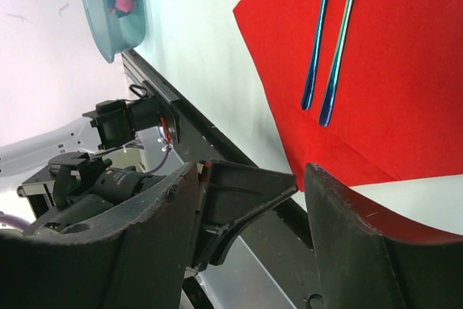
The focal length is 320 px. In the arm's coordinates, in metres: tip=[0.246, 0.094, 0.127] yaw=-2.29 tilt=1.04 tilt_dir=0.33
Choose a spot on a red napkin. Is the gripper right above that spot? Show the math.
Red napkin: at (421, 108)
Going straight down, the gripper lands at: (397, 113)
Error right in the image ≈ 0.015 m
Error up in the image ≈ 0.008 m
Image right, in the arm's axes = (cos(yaw), sin(yaw)) = (cos(-2.29), sin(-2.29)) = (-0.659, -0.752)
Image up, in the arm's axes = (-sin(yaw), cos(yaw)) = (0.752, -0.659)
Move = error right × image right + error up × image up = 0.015 × (-0.659, -0.752) + 0.008 × (0.752, -0.659) = (-0.004, -0.017) m
Goal = tip + move = (0.246, 0.094) + (-0.004, -0.017) = (0.242, 0.077) m
Length of the move = √((-0.004)² + (-0.017)²) = 0.017 m
Lined up (within 0.02 m)? 0.017 < 0.02, so yes
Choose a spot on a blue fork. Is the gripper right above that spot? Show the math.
Blue fork: at (326, 112)
Going straight down, the gripper lands at: (397, 113)
Error right in the image ≈ -0.062 m
Error up in the image ≈ -0.021 m
Image right, in the arm's axes = (cos(yaw), sin(yaw)) = (cos(-2.29), sin(-2.29)) = (-0.659, -0.752)
Image up, in the arm's axes = (-sin(yaw), cos(yaw)) = (0.752, -0.659)
Move = error right × image right + error up × image up = -0.062 × (-0.659, -0.752) + (-0.021) × (0.752, -0.659) = (0.025, 0.060) m
Goal = tip + move = (0.246, 0.094) + (0.025, 0.060) = (0.271, 0.154) m
Length of the move = √(0.025² + 0.060²) = 0.065 m
Lined up (within 0.02 m)? 0.065 ≥ 0.02, so no
